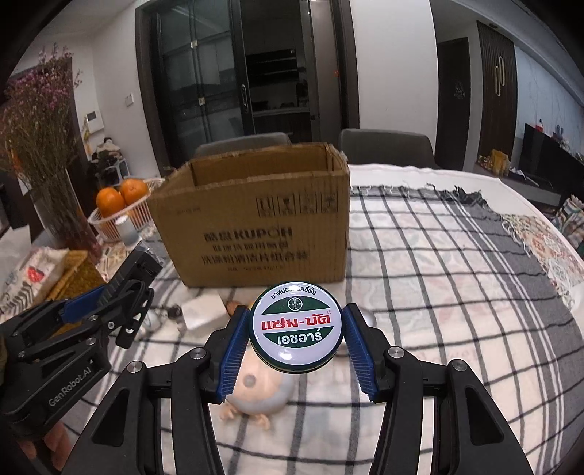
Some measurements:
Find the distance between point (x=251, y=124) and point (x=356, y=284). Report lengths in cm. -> roughly 149.2 centimetres
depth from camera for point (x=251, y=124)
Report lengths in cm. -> roughly 138.0 centimetres
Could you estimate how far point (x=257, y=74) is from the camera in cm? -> roughly 260.0 centimetres
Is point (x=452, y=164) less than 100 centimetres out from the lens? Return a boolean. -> false
